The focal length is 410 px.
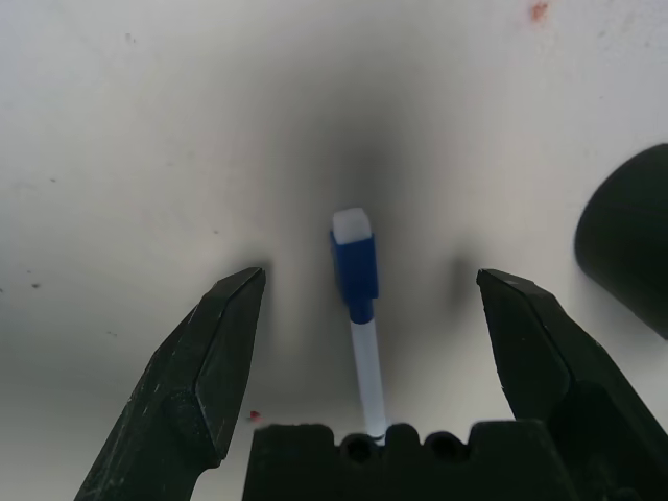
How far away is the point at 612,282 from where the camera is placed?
0.151 metres

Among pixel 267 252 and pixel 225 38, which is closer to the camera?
pixel 225 38

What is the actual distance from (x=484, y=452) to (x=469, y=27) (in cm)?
10.6

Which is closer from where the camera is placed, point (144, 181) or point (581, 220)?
point (144, 181)

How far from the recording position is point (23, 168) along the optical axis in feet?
0.345

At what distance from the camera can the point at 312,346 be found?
15.8 centimetres

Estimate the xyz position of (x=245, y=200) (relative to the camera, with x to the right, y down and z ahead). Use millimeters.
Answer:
(-25, -14, 123)

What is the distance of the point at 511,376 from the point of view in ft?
0.332

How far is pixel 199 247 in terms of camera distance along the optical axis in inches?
5.00

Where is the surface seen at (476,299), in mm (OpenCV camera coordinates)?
(59, 21, 165)

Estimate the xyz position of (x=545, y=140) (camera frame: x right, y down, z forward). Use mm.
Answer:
(71, -35, 136)

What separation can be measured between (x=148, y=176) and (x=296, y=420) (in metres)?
0.119

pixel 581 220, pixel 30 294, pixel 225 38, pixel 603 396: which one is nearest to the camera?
pixel 603 396

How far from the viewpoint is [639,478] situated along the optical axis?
64 mm

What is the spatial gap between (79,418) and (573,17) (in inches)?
8.22

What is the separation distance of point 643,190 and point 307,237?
0.109 meters

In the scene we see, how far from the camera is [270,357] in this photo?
0.156 m

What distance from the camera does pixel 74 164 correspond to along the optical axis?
0.353 feet

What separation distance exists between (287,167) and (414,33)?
5.0 centimetres

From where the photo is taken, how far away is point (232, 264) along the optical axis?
13.3 cm

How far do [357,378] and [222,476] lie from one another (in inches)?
3.07

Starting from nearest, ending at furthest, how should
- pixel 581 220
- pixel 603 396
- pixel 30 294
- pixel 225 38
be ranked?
pixel 603 396
pixel 225 38
pixel 30 294
pixel 581 220

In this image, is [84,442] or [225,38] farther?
[84,442]
